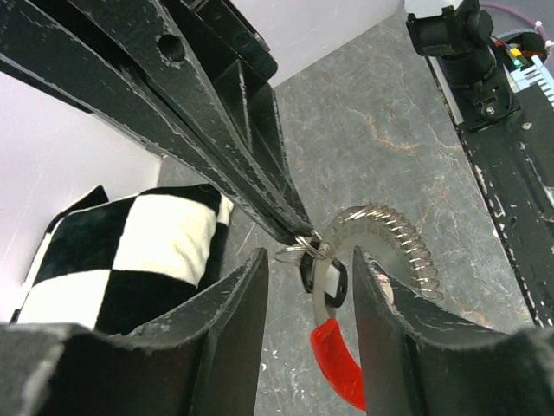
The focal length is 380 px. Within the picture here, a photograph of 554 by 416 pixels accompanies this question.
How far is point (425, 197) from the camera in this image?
0.495 m

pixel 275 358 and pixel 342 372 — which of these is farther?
pixel 275 358

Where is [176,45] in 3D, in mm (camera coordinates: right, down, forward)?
(-32, -53, 125)

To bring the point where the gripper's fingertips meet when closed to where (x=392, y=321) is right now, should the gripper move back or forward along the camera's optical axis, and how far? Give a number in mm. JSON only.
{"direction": "back", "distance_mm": 72}

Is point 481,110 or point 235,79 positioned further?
point 481,110

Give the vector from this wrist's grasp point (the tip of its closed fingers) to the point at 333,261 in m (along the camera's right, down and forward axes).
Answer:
(0.012, 0.004, 0.014)

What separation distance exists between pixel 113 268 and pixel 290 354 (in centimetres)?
29.1

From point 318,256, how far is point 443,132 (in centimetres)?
45.0

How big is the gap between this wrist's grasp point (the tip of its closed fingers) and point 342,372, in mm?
66

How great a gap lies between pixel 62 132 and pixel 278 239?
881 mm

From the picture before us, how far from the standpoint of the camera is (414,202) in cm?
50.2

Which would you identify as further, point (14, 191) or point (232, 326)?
point (14, 191)

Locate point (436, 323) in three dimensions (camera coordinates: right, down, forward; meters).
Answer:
(0.033, 0.024, 0.074)

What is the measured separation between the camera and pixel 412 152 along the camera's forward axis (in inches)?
21.29

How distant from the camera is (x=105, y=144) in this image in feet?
3.124

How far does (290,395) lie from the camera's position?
0.488 m

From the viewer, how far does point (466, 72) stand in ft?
1.607

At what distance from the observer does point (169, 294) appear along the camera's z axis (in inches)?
22.84

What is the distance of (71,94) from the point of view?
0.128 m

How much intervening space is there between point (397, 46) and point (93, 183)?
0.716m

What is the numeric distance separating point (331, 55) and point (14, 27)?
750 millimetres

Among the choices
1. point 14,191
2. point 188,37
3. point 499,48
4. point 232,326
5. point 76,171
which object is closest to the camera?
point 232,326

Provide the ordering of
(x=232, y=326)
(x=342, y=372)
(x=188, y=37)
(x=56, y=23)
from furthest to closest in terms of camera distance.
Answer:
(x=342, y=372) > (x=188, y=37) > (x=56, y=23) > (x=232, y=326)

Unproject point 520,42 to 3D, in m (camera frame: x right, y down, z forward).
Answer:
(0.353, -0.240, 0.506)

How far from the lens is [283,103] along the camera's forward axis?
810 millimetres

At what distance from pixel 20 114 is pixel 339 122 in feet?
2.131

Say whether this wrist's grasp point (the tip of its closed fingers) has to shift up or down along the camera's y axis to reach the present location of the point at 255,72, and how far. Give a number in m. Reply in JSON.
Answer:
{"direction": "up", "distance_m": 0.081}
